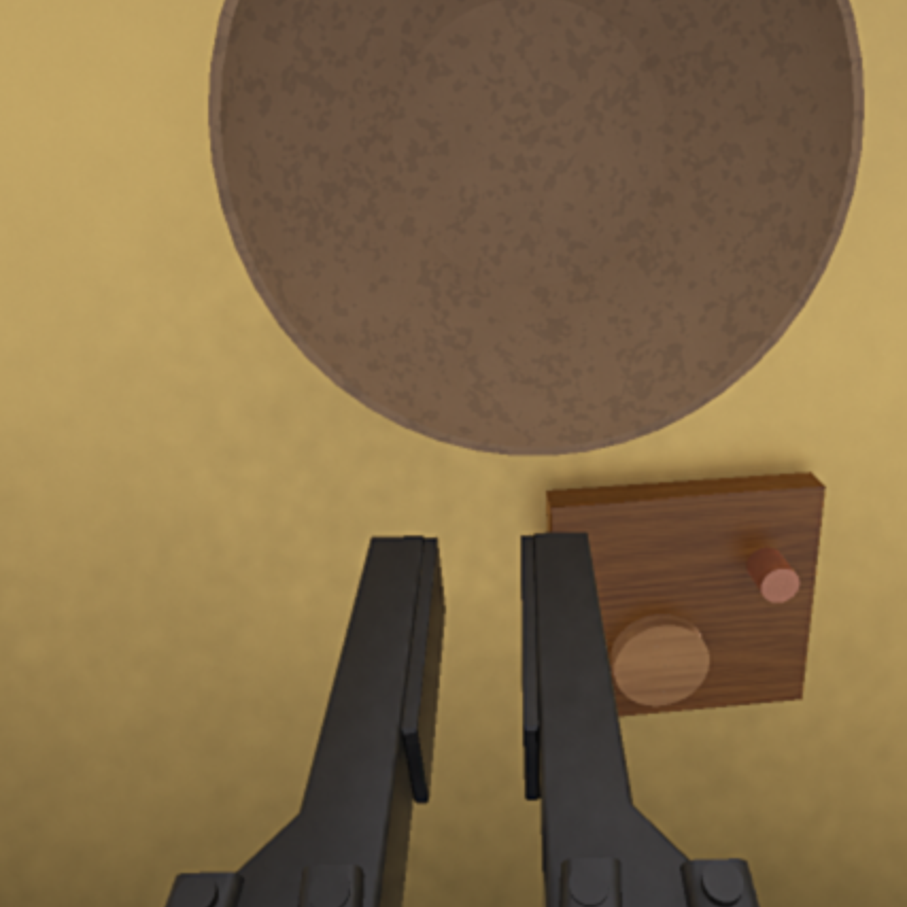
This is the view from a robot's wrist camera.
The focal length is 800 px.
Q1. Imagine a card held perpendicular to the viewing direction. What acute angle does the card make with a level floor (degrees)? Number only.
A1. 23

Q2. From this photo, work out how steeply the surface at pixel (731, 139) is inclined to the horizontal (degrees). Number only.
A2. 41

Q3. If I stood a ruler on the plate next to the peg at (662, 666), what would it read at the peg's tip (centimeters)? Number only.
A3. 0.7

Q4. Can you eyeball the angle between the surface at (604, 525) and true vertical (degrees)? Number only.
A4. 90

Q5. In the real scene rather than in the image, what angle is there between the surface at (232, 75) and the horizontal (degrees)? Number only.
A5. 68

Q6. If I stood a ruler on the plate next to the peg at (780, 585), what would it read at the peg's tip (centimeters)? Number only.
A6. 1.4

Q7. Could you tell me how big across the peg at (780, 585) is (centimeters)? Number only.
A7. 1.3

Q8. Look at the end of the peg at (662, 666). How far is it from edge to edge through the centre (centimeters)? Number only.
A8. 3.4

